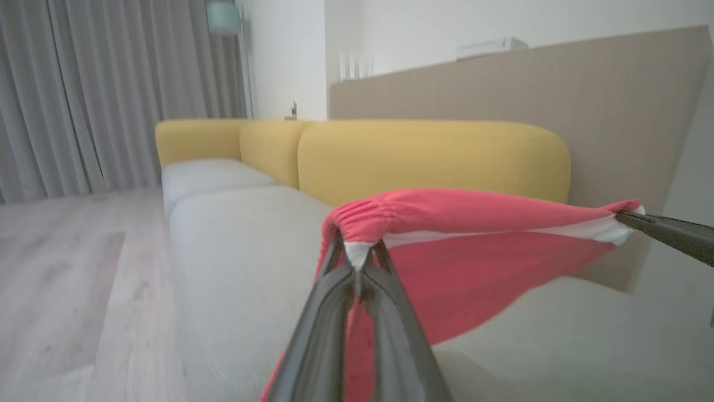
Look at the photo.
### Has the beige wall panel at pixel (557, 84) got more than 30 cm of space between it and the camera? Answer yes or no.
Yes.

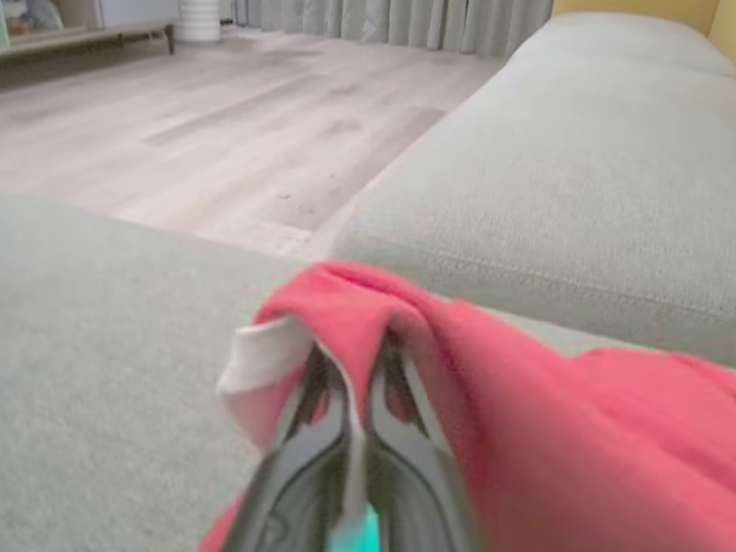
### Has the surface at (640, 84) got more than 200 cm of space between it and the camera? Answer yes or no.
No.

